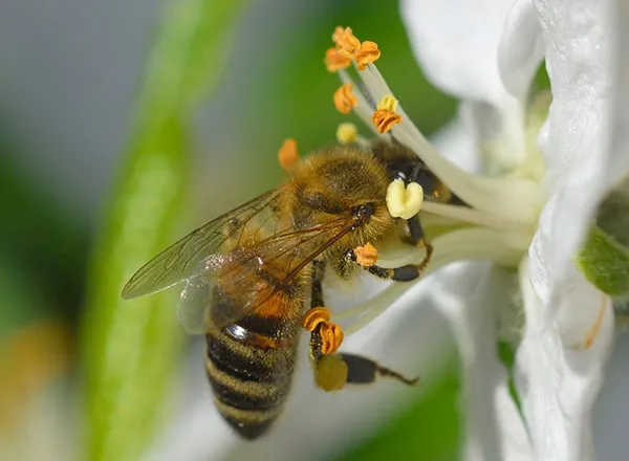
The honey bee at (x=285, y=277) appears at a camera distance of 0.076 m.
